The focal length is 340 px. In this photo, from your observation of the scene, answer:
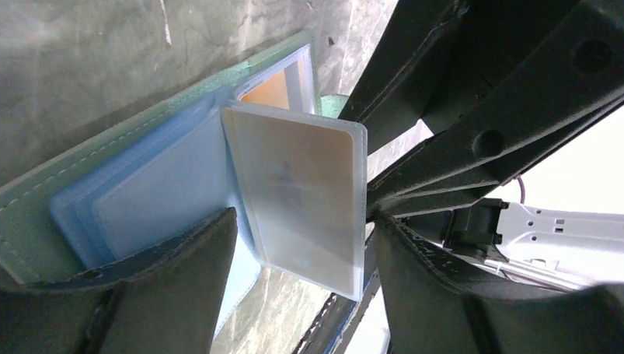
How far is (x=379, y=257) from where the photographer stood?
0.434 feet

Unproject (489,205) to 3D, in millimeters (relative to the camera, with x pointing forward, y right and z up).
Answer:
(441, 236, -37)

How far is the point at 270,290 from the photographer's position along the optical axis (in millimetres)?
210

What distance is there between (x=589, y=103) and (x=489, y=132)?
0.026 meters

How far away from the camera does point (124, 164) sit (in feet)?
0.335

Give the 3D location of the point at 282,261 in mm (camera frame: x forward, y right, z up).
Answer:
(166, -14, -42)

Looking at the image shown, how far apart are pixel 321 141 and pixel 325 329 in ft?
0.866

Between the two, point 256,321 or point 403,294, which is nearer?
point 403,294

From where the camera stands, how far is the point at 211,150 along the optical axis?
0.130 m

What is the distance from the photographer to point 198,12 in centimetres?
11.8

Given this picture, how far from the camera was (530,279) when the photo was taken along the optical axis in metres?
0.753

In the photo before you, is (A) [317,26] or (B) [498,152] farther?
(A) [317,26]

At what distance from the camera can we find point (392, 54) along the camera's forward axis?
0.388 feet

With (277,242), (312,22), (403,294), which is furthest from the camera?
(312,22)

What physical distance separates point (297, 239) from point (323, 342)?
0.221 m

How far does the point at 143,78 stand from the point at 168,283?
0.064m

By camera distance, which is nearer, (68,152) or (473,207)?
(68,152)

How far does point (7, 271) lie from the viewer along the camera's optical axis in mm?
83

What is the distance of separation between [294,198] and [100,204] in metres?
0.067

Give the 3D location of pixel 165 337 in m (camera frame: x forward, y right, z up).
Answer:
(0.083, -0.036, -0.039)

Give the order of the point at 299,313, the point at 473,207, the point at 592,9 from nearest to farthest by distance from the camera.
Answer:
1. the point at 592,9
2. the point at 299,313
3. the point at 473,207

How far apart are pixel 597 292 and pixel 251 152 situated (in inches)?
4.52

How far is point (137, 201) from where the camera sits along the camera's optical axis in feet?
0.346
